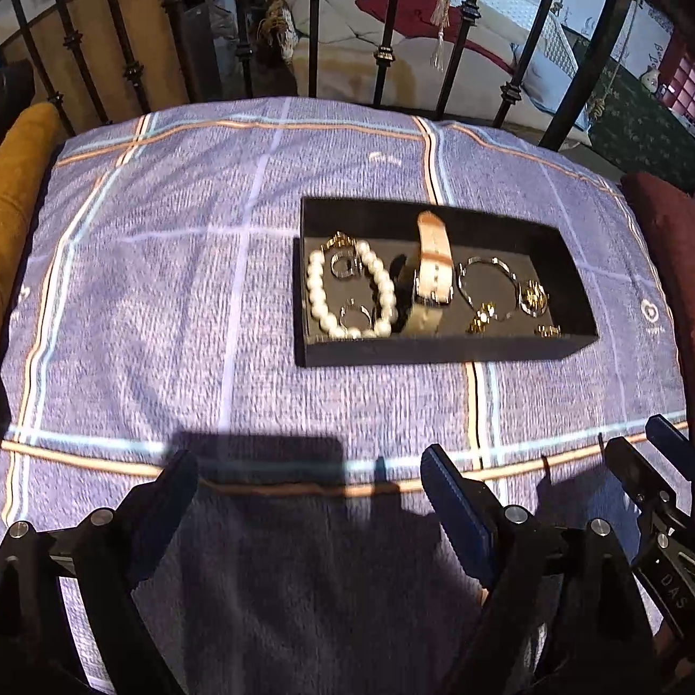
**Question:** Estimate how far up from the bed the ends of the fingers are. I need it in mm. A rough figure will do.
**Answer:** 41 millimeters

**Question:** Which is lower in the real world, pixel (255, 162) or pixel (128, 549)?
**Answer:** Pixel (255, 162)

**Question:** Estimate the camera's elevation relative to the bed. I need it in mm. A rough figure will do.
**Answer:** 176 millimeters

